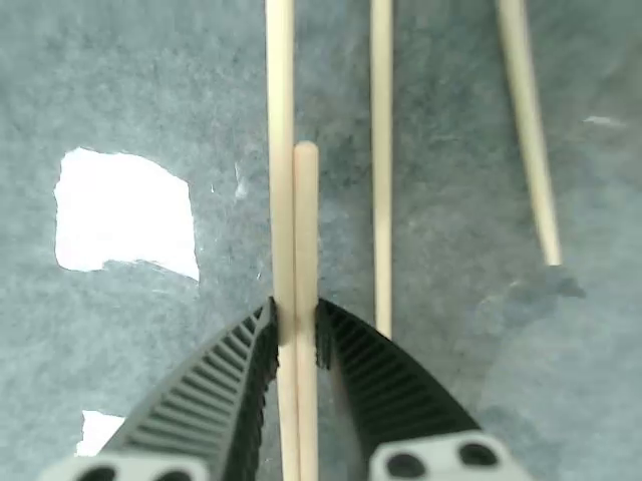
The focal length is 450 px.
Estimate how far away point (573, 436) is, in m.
0.21
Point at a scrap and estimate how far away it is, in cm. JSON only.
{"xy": [120, 215], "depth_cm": 15.9}
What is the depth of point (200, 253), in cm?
16.6
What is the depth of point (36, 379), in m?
0.19
